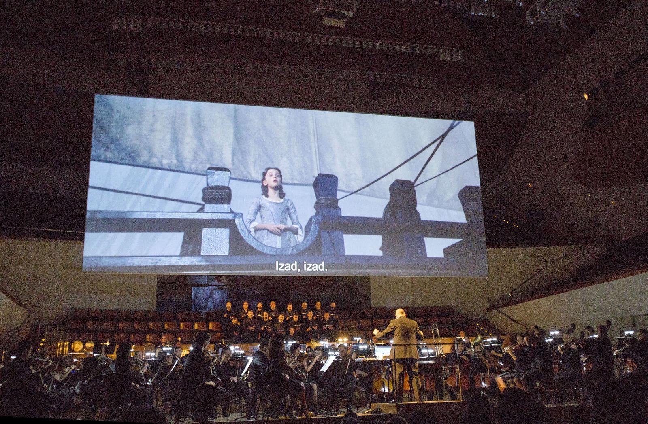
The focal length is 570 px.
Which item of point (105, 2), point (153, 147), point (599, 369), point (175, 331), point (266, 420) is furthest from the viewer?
point (175, 331)

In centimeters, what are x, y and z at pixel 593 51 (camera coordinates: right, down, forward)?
(654, -389, 1388)

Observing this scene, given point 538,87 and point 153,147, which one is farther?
point 538,87

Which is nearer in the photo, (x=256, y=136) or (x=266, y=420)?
(x=266, y=420)

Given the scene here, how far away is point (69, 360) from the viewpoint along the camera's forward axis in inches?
300

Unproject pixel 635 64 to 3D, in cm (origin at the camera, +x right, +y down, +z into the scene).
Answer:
(642, -303, 1179)

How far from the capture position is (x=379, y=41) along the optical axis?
12.2 metres

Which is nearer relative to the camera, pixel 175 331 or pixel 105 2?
pixel 105 2

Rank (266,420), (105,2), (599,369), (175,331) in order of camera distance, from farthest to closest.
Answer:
1. (175,331)
2. (105,2)
3. (266,420)
4. (599,369)

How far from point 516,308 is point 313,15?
9.17 metres

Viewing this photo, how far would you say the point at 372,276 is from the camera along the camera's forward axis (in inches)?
662

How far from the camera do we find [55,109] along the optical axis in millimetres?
14039

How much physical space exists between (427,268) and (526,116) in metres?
9.05

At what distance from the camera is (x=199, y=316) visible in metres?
15.3

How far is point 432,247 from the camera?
9438 mm

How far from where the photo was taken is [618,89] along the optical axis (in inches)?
491

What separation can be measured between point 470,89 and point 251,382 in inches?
434

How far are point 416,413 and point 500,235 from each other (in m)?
13.6

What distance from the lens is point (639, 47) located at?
12.5m

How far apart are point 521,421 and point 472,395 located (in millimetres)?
512

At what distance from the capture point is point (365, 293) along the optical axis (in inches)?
689

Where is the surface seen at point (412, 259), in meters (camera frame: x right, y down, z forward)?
(1.44, 0.77, 9.30)

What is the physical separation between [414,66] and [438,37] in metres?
1.47
